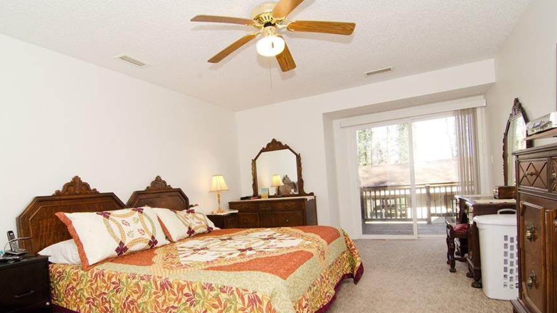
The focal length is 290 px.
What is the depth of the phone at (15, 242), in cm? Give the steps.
Edge pixels: (12, 230), (12, 254)
Actual span across the line of sight ≈ 17.5 cm
Apparent span = 254 - 230 = 24 px
Distance = focal length · actual span / apparent span = 290 · 17.5 / 24 = 211.5 cm
